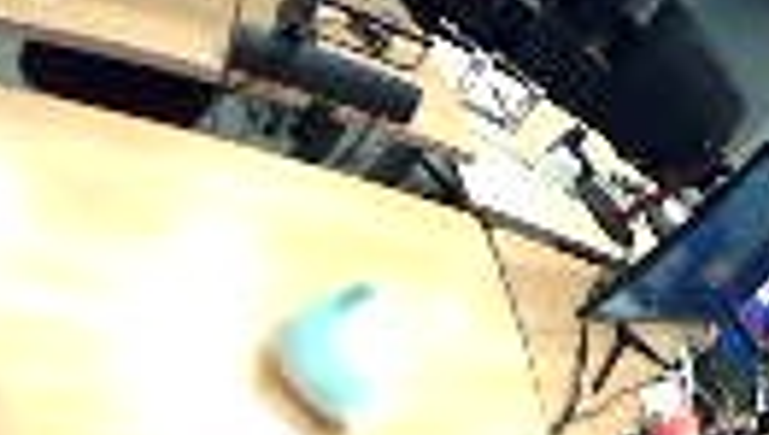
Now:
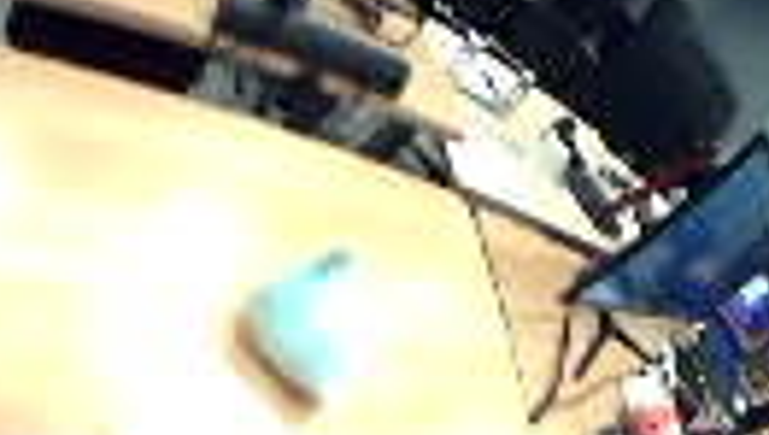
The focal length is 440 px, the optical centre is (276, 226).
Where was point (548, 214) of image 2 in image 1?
[561, 226]
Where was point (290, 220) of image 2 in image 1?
[309, 251]
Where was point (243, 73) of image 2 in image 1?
[255, 104]
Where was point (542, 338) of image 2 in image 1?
[560, 351]
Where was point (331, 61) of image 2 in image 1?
[344, 92]
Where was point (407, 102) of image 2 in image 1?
[419, 126]
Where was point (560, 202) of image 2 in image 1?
[573, 214]
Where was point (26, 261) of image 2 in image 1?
[56, 304]
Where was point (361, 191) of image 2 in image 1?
[378, 220]
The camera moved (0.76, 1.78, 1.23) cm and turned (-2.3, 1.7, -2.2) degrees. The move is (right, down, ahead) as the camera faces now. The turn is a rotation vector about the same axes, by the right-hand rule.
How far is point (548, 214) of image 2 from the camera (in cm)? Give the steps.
Match in image 1: (561, 226)
Lens distortion: too large to triangulate
Estimated depth ≈ 94.4 cm
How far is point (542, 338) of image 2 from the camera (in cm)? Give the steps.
Match in image 1: (560, 351)
Lens distortion: too large to triangulate
Estimated depth ≈ 69.6 cm
